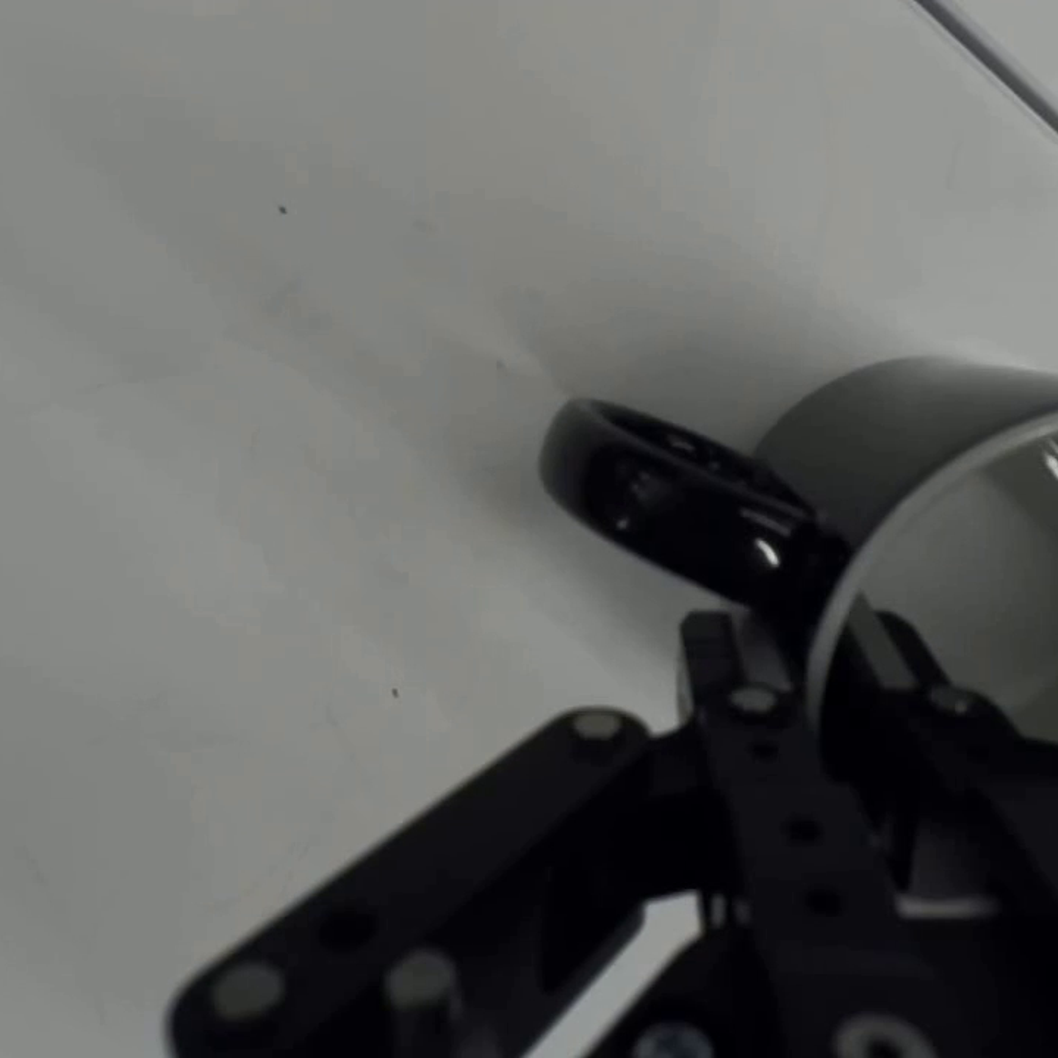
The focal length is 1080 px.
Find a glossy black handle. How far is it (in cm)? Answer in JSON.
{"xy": [659, 487], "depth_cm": 14.9}
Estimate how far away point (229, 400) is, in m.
0.231
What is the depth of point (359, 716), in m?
0.245
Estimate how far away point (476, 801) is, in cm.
10.8
